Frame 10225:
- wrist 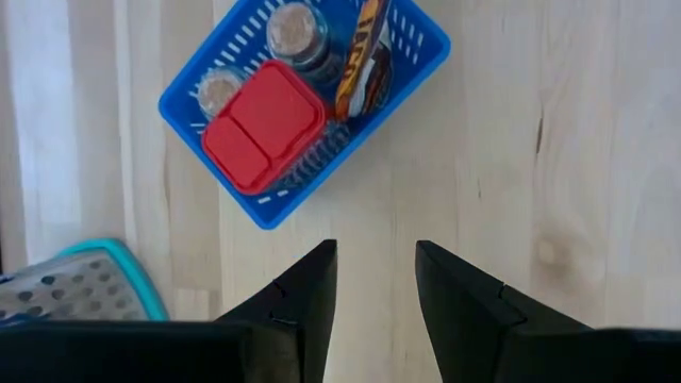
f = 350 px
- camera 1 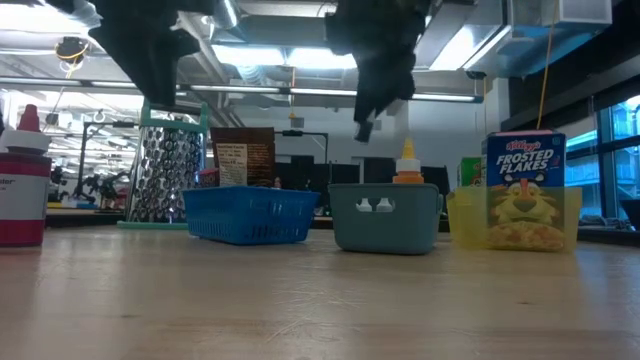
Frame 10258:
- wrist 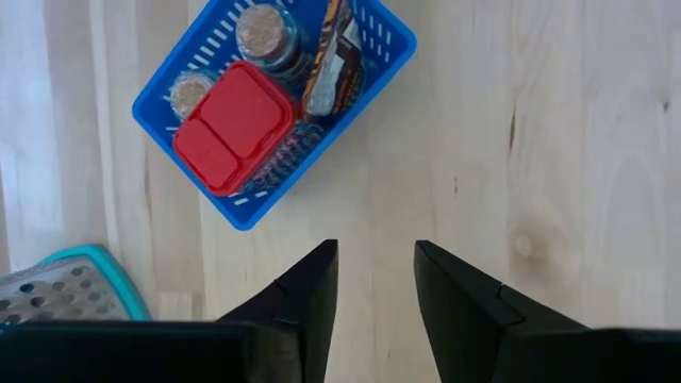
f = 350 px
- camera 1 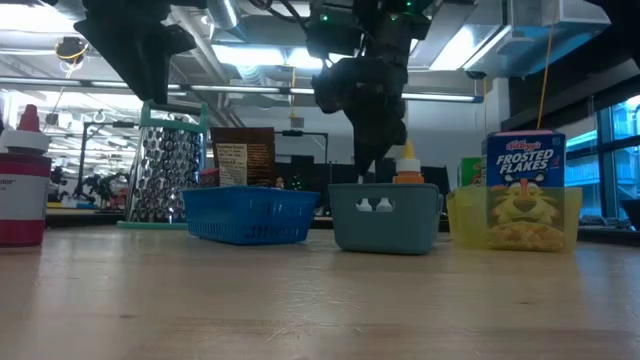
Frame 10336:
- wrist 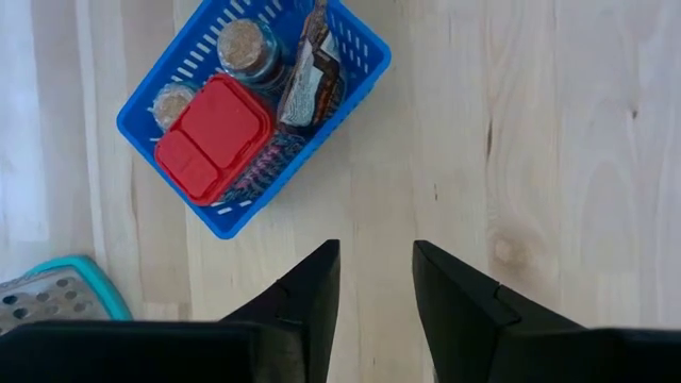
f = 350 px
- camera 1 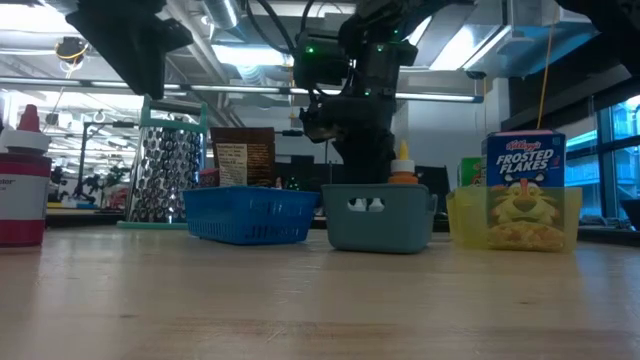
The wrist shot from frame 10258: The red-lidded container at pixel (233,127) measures 6.5 cm across.
